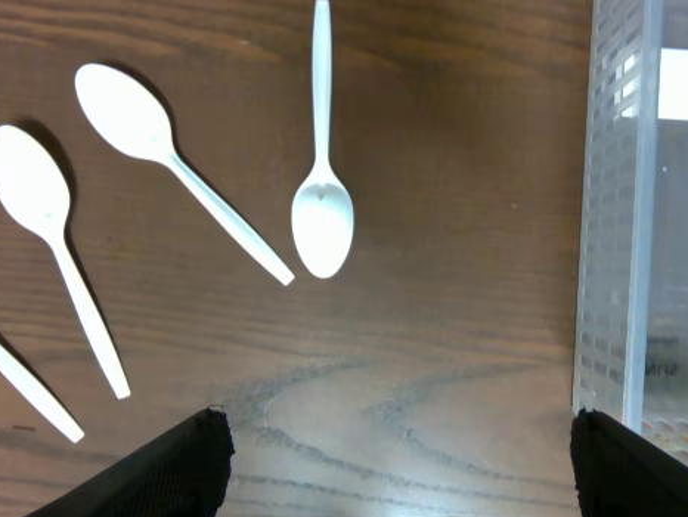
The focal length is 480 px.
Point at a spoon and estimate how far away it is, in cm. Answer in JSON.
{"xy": [124, 113], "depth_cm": 28.3}
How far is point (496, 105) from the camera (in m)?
0.300
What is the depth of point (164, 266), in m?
0.289
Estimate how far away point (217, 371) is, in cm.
29.2
